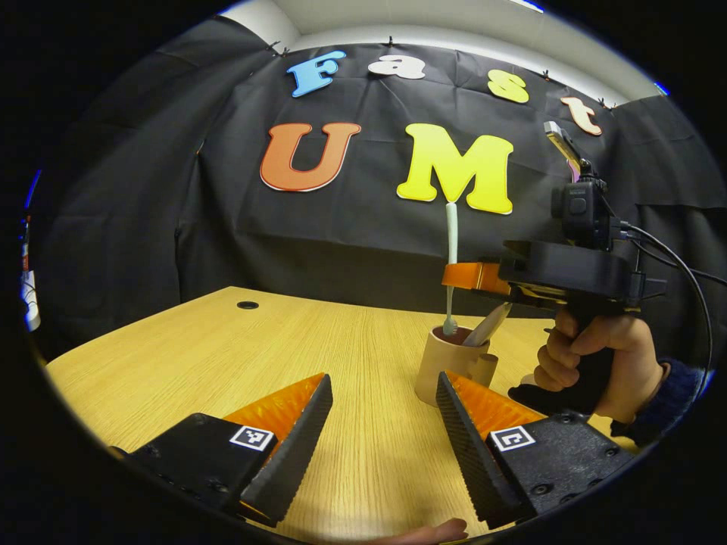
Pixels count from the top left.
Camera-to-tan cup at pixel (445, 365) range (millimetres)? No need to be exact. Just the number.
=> 223
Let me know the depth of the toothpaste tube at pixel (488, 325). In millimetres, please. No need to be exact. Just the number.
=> 217
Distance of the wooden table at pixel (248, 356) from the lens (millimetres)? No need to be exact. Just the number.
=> 292
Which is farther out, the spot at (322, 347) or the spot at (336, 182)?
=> spot at (336, 182)
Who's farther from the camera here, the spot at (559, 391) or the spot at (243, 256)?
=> spot at (243, 256)
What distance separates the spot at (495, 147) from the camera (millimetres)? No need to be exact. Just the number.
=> 560
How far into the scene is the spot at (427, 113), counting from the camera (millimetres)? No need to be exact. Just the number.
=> 586
